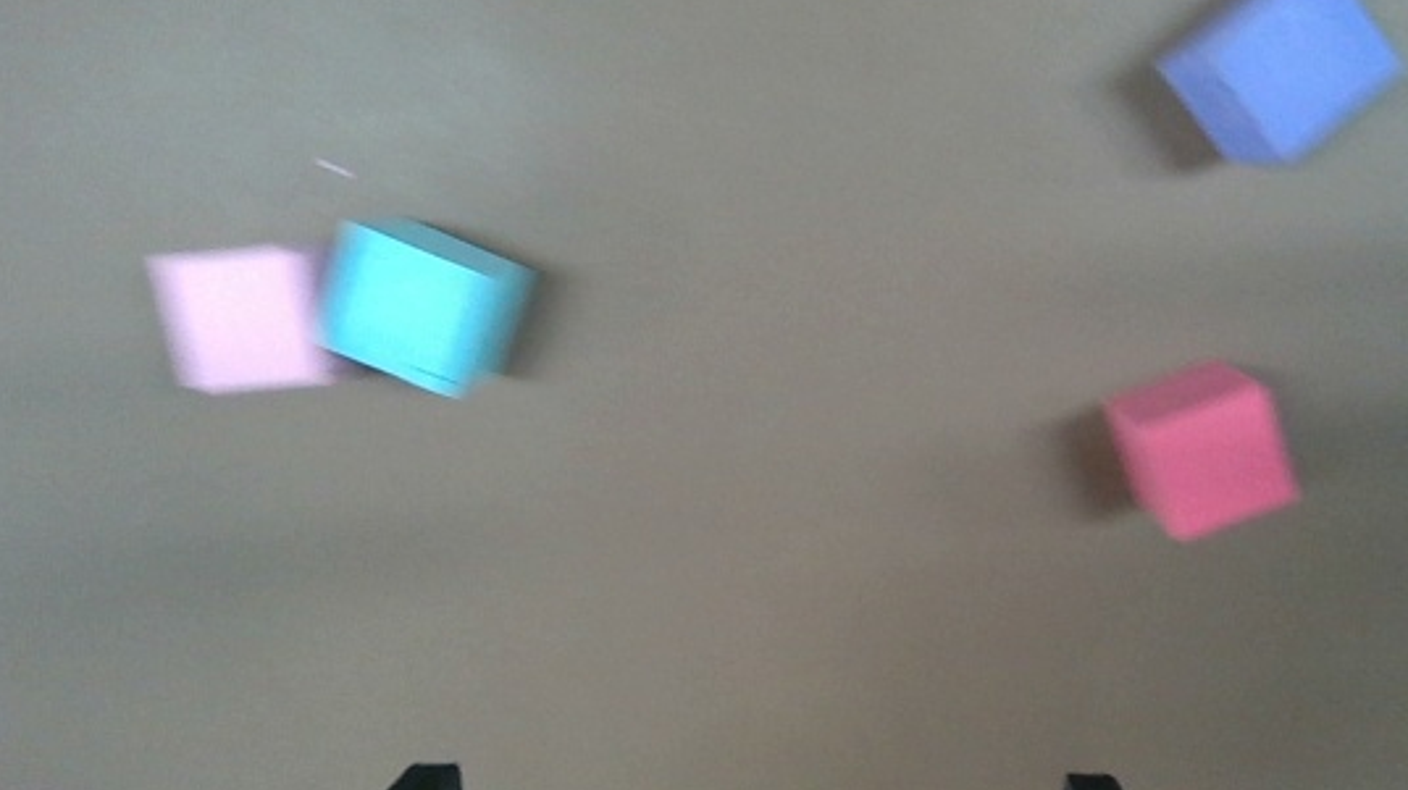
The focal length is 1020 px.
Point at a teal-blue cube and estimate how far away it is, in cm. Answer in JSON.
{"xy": [426, 308], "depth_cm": 44.0}
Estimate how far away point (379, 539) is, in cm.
53.1
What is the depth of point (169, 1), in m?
0.46
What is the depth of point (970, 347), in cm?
51.5
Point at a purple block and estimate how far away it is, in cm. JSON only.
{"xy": [237, 308], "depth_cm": 45.9}
